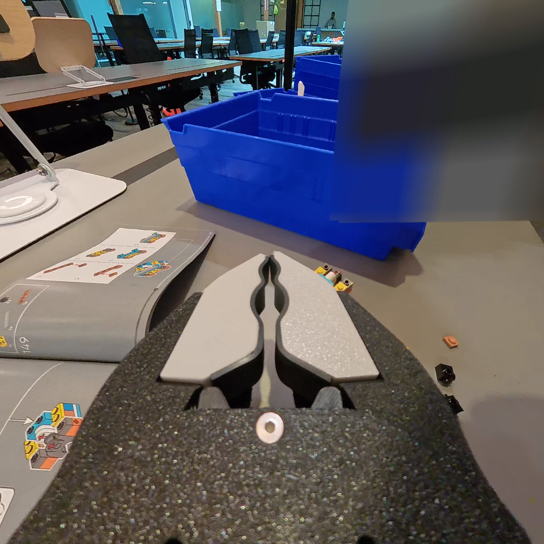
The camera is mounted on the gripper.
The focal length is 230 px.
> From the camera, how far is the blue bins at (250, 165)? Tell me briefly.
The blue bins at (250, 165) has a depth from the camera of 24 cm.
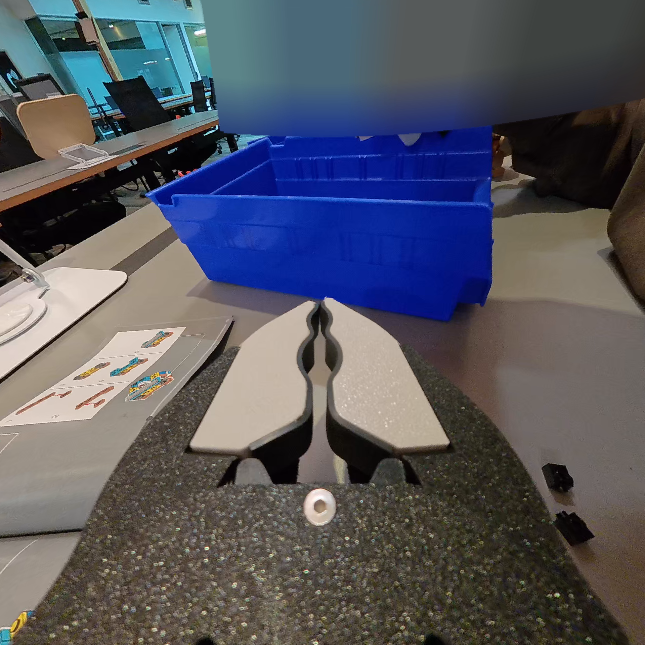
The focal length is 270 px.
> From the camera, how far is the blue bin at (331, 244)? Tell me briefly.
The blue bin at (331, 244) has a depth from the camera of 21 cm.
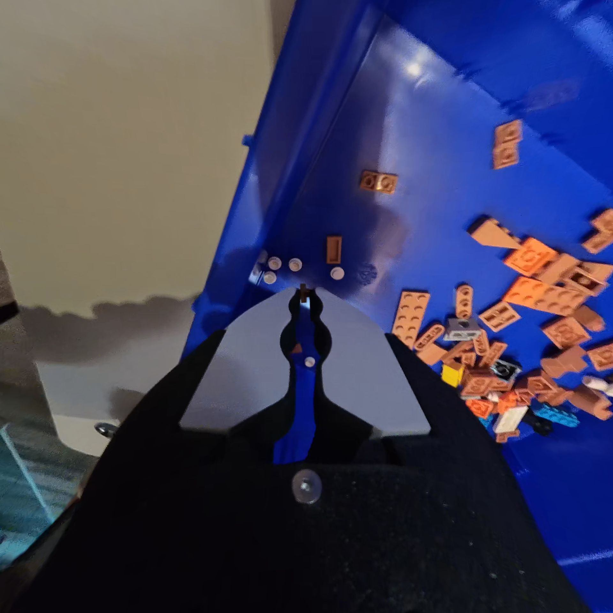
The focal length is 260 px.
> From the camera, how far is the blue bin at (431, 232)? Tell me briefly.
The blue bin at (431, 232) has a depth from the camera of 14 cm.
